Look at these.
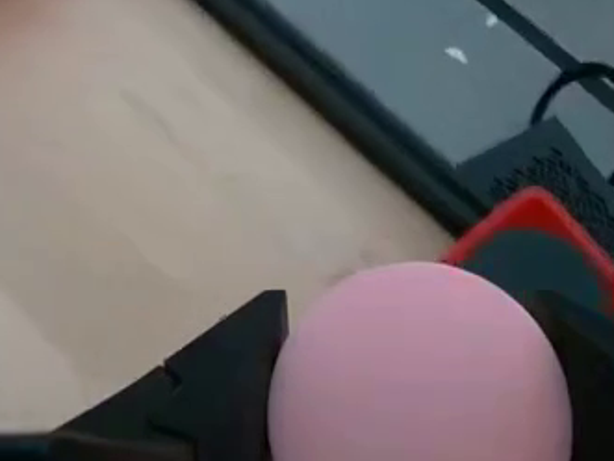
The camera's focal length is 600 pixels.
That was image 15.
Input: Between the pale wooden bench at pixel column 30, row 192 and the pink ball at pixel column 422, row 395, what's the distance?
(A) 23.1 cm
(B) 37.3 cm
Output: A
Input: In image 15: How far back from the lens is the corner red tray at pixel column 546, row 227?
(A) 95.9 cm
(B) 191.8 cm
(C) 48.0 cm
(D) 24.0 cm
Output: D
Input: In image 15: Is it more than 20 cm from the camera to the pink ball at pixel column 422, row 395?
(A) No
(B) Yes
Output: A
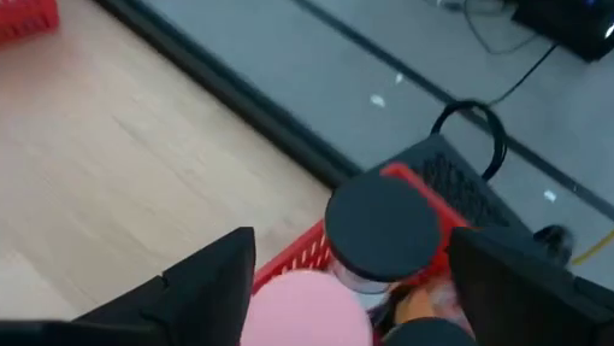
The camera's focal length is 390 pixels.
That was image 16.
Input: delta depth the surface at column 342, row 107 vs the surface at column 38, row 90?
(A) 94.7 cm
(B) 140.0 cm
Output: A
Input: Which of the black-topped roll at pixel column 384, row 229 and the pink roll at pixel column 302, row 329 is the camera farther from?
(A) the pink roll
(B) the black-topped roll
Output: B
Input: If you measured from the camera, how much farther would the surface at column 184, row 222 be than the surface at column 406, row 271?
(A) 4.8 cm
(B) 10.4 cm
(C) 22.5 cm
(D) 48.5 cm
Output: B
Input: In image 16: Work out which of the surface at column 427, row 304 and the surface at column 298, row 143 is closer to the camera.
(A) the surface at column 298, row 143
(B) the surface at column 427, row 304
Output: B
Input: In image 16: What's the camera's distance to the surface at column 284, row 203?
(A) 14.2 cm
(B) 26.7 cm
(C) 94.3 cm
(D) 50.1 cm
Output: B
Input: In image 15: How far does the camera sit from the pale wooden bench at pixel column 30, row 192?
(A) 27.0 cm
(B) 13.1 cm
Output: A
